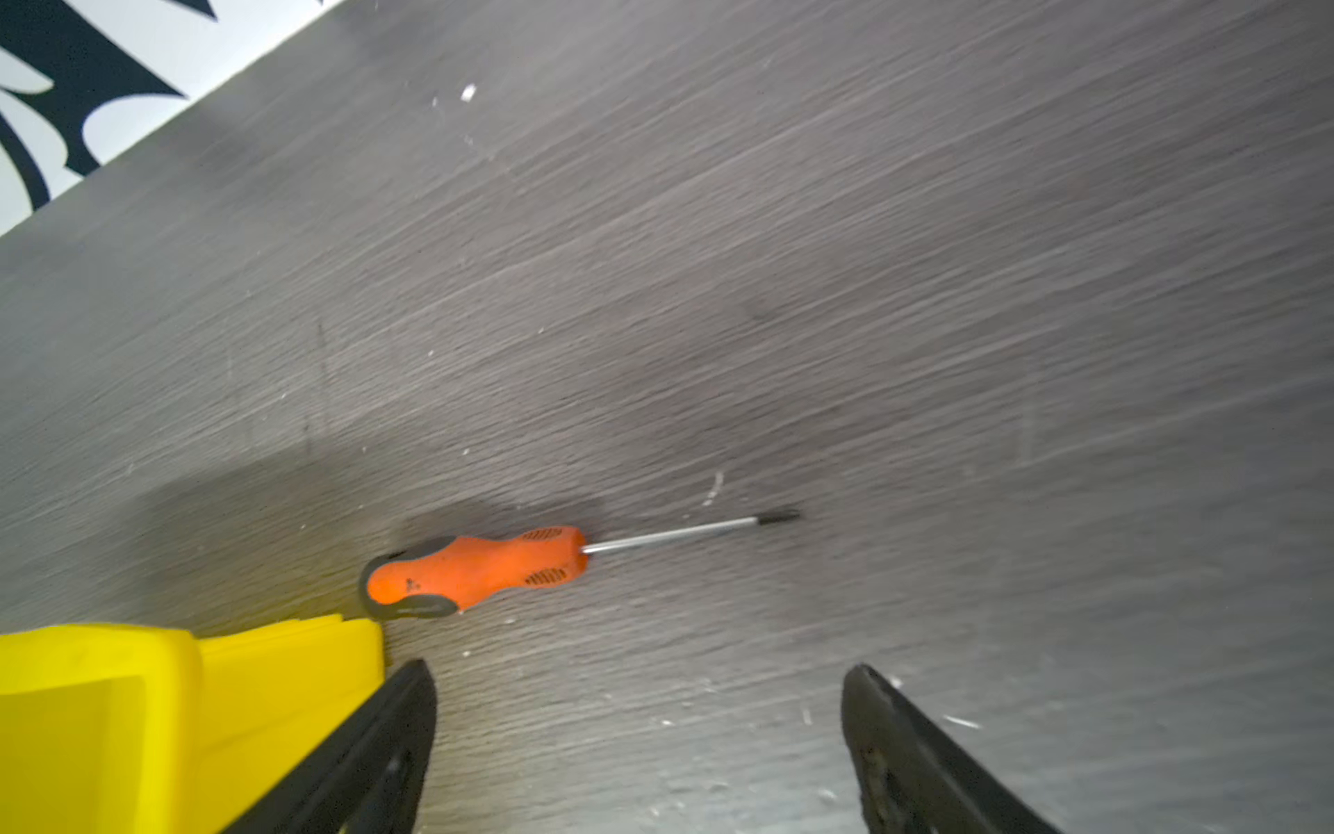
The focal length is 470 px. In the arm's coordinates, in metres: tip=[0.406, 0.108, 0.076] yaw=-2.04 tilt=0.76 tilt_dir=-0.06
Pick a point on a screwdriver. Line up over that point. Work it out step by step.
Screwdriver: pixel (433, 580)
Going straight down, the gripper lands at: (705, 626)
Gap right in the picture: about -0.087 m
Gap up in the picture: about 0.014 m
Picture right, in the arm's axes = (cos(yaw), sin(yaw)) = (cos(-2.04), sin(-2.04)) = (-0.452, -0.892)
Picture up, in the arm's axes = (-sin(yaw), cos(yaw)) = (0.892, -0.452)
Move = gap right * picture right + gap up * picture up = -0.087 * (-0.452, -0.892) + 0.014 * (0.892, -0.452) = (0.052, 0.071) m
New position = tip + move = (0.406, 0.108) + (0.052, 0.071) = (0.458, 0.179) m
Distance to move = sqrt(0.052^2 + 0.071^2) = 0.088 m
Already lined up (within 0.02 m)? 0.088 >= 0.02, so no
